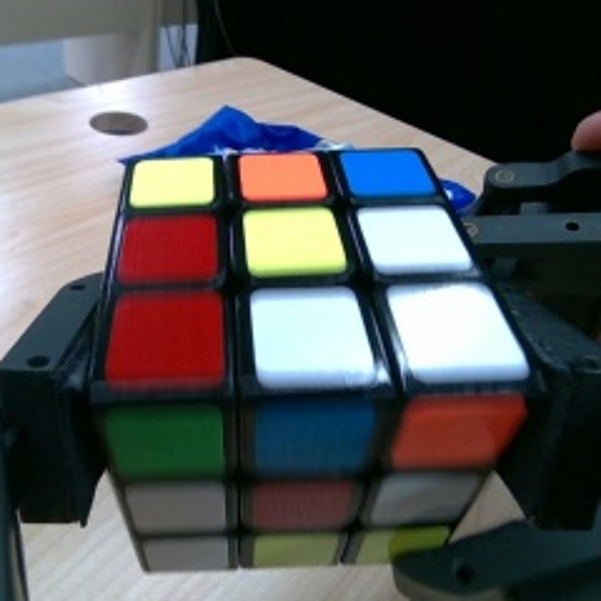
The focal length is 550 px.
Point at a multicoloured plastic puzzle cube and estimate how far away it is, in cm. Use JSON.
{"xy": [311, 369], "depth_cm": 6.4}
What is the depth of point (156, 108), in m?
0.50
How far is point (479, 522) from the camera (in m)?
0.22
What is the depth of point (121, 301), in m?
0.07
